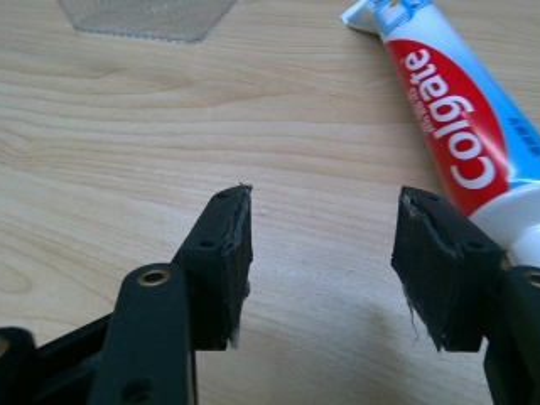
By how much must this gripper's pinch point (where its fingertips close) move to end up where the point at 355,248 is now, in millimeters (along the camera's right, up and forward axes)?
(15, -11, 23)

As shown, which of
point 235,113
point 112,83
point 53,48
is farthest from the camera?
point 53,48

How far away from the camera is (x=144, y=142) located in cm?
18.3

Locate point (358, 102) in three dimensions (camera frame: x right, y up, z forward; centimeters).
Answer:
(4.5, 5.1, 18.4)

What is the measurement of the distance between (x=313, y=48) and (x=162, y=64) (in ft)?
0.296

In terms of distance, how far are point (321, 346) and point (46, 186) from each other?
0.463ft

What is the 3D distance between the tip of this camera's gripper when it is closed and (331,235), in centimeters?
3.0

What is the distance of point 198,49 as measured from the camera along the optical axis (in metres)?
0.230

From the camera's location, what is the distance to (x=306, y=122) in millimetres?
179

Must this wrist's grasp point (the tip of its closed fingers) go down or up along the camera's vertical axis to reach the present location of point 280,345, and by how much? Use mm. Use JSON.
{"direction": "down", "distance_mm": 39}

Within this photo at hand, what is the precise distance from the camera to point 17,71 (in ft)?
0.773

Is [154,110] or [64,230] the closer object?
[64,230]

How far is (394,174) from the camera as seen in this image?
15.3 centimetres

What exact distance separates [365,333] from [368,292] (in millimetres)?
14

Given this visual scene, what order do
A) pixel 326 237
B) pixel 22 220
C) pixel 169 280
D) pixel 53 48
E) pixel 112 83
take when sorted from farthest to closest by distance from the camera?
pixel 53 48 > pixel 112 83 > pixel 22 220 > pixel 326 237 > pixel 169 280

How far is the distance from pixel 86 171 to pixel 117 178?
1.7 cm

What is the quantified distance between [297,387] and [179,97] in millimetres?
157

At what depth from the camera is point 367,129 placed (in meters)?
0.171

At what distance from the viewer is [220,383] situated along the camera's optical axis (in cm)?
11.3

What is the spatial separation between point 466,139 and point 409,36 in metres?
0.062

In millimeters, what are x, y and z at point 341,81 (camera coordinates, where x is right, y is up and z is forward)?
(39, 65, 195)

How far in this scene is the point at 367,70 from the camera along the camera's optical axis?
19.9cm

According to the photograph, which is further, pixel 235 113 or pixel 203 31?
pixel 203 31

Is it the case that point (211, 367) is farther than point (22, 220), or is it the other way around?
point (22, 220)

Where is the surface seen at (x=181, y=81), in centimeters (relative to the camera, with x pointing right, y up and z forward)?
(-5.0, 6.8, 21.1)

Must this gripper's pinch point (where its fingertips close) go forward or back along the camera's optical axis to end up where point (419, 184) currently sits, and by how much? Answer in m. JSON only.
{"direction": "forward", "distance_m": 0.037}

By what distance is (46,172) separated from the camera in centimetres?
17.8
